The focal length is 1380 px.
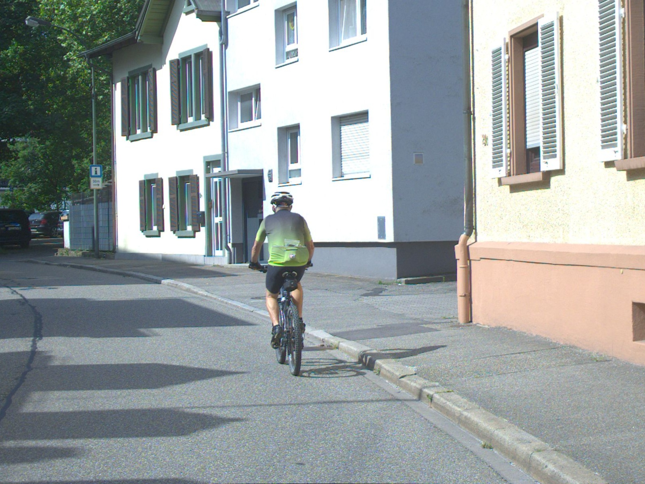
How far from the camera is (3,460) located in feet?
28.6

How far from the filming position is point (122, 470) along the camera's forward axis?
8375mm

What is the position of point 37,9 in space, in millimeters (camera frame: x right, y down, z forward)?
(-11465, -9273, 55397)

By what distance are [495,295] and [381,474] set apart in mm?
8018

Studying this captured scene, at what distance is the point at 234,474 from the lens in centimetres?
828

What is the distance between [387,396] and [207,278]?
19473mm

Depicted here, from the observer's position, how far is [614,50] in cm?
1218

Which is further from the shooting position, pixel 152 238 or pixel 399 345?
pixel 152 238

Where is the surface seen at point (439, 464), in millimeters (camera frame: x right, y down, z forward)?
(727, 1376, 8617)

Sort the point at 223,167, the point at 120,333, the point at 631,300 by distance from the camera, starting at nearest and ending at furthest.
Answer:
1. the point at 631,300
2. the point at 120,333
3. the point at 223,167

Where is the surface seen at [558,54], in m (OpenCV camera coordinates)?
(2.32, -1.83, 13.56)

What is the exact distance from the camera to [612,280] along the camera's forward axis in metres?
12.2

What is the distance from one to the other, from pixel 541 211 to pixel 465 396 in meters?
4.05

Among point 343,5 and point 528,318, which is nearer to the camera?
point 528,318

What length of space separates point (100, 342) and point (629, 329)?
7426mm

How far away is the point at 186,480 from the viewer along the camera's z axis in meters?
8.06

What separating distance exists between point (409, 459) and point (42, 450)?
7.92 ft

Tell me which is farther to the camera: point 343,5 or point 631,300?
point 343,5

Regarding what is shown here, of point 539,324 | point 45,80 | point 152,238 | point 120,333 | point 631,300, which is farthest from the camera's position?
point 45,80

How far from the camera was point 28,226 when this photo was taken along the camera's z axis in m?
59.1

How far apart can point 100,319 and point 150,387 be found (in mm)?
8096

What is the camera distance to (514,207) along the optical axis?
15.6 m

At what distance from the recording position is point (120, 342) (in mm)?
16812
